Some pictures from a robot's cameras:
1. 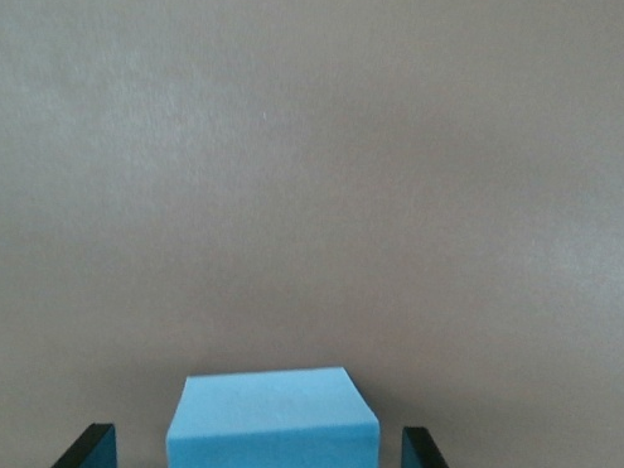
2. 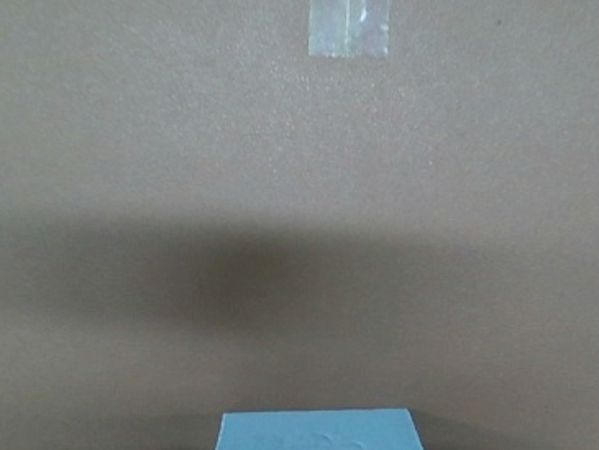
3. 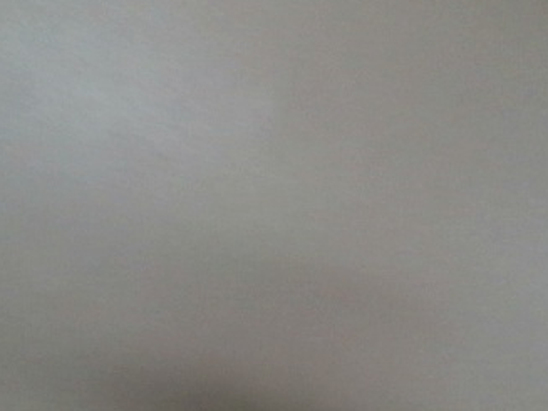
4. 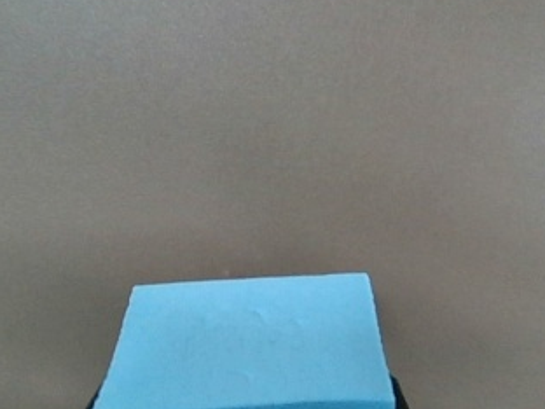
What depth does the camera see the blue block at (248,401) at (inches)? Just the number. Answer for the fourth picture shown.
5.1

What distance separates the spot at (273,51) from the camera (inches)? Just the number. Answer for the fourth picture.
7.9

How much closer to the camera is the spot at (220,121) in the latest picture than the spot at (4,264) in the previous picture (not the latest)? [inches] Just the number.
6.5

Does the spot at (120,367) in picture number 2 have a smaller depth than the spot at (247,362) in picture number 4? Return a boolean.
false

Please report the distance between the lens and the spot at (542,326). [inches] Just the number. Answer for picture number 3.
15.9

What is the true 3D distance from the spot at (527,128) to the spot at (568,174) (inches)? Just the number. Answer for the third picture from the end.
0.8

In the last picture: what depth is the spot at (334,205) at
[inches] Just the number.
8.3

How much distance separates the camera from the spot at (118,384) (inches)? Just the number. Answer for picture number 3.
14.7

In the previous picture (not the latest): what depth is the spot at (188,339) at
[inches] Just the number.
14.9

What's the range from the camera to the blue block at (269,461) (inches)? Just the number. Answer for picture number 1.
5.3

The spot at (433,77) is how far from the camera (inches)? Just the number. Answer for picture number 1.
7.7

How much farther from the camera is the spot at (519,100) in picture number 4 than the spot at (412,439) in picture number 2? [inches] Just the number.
1.4

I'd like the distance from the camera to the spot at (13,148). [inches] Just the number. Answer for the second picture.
7.5

